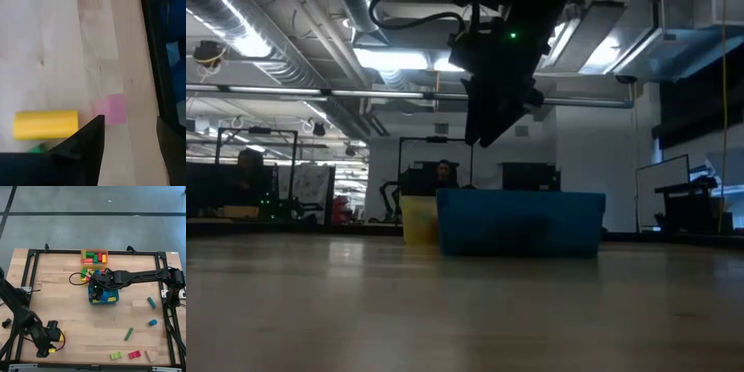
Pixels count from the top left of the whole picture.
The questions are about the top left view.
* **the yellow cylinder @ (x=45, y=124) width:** 28 mm
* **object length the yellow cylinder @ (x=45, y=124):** 60 mm
